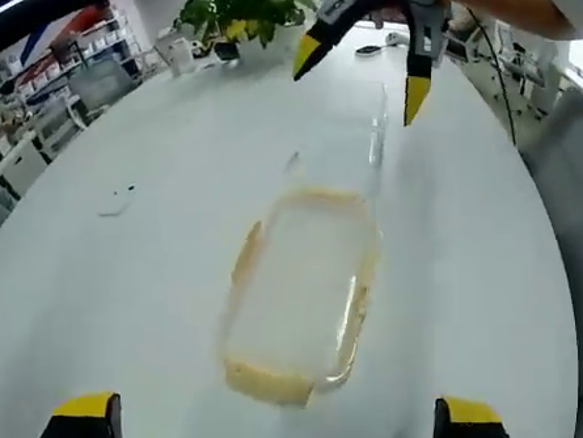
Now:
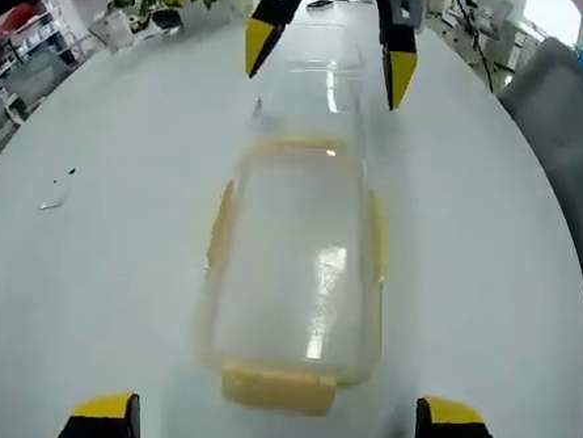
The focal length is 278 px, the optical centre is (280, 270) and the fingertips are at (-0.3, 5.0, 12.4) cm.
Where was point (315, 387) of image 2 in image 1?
[297, 387]
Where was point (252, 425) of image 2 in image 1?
[261, 419]
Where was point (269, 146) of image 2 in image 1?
[298, 195]
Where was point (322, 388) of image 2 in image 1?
[303, 388]
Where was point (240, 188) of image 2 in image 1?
[267, 228]
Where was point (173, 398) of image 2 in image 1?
[192, 390]
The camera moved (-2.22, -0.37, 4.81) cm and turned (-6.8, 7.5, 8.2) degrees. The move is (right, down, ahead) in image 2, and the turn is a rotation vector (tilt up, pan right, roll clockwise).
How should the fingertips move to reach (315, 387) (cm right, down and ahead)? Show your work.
Same point in image 1: (297, 387)
Lens distortion: small
With the camera's turn undone = (297, 387) rotated by (6.8, -7.5, -8.2) degrees = (274, 349)
Disparity in x = 274 - 315 = -41 px
Pixels from centre = 274 - 280 = -6 px
Depth = (focal length * move right - pixels from centre * move ahead) / disparity = (278 * (-2.22) - (-6) * 4.81) / (-41) = (-617.16 - (-28.86)) / (-41) = -588.3 / (-41) = 14.3 cm
Right of the camera ~ 1.9 cm
Down from the camera ~ 6.4 cm
From the fingertips = (right, down, depth) - fingertips = (1.9, 6.4, 14.3) - (-0.3, 5.0, 12.4) = (2.2, 1.4, 1.9) cm
Between the fingers? no
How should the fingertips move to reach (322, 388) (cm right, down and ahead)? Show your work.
Same point in image 1: (303, 388)
Lens distortion: small
With the camera's turn undone = (303, 388) rotated by (6.8, -7.5, -8.2) degrees = (280, 349)
Disparity in x = 280 - 322 = -42 px
Pixels from centre = 280 - 280 = 0 px
Depth = (focal length * move right - pixels from centre * move ahead) / disparity = (278 * (-2.22) - 0 * 4.81) / (-42) = (-617.16 - 0) / (-42) = -617.16 / (-42) = 14.7 cm
Right of the camera ~ 2.4 cm
Down from the camera ~ 6.7 cm
From the fingertips = (right, down, depth) - fingertips = (2.4, 6.7, 14.7) - (-0.3, 5.0, 12.4) = (2.7, 1.7, 2.3) cm
Between the fingers? no
